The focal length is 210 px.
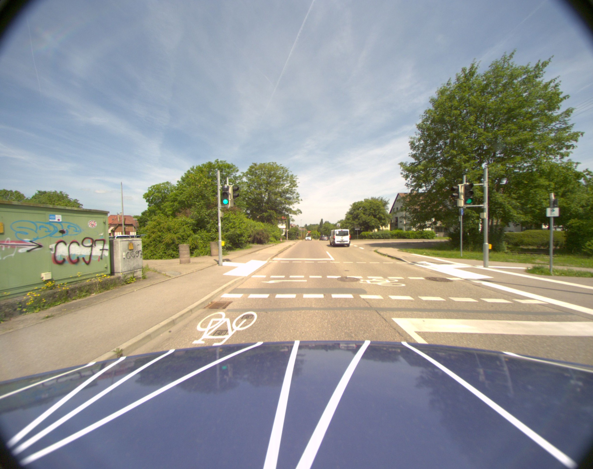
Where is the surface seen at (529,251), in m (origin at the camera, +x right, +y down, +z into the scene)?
(18.63, 1.18, 16.77)

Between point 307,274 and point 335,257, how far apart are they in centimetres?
606

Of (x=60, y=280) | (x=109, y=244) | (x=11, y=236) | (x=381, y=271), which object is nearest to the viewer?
(x=11, y=236)

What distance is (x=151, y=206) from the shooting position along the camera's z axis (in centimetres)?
5498

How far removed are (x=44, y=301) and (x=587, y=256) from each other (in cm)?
2506

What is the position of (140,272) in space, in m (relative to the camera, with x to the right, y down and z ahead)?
(-5.16, 1.17, 6.82)

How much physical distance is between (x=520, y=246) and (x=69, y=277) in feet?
97.2

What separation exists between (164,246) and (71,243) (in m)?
9.85

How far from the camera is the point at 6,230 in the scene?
3.89 m

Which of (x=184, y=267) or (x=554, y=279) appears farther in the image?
(x=184, y=267)

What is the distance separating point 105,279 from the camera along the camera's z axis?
5.69 meters

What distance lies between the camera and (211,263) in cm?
1068

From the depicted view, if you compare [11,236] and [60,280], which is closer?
[11,236]

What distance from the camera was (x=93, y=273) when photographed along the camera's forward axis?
17.8 ft

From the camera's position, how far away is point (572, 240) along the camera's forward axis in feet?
47.6

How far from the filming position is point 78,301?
15.9ft

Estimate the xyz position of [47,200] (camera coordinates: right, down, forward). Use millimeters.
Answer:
(-70107, -10240, 58231)

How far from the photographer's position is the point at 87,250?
17.2 feet

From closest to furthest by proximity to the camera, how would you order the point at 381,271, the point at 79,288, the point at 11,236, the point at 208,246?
the point at 11,236 < the point at 79,288 < the point at 381,271 < the point at 208,246

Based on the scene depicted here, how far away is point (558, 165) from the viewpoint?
50.7 ft

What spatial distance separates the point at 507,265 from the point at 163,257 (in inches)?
771

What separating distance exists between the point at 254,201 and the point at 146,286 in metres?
40.0

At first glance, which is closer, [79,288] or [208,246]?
[79,288]
